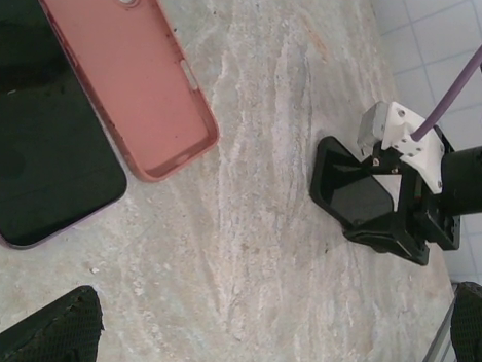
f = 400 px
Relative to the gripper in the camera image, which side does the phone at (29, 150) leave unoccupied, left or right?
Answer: right
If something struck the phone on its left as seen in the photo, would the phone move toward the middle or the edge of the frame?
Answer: the middle
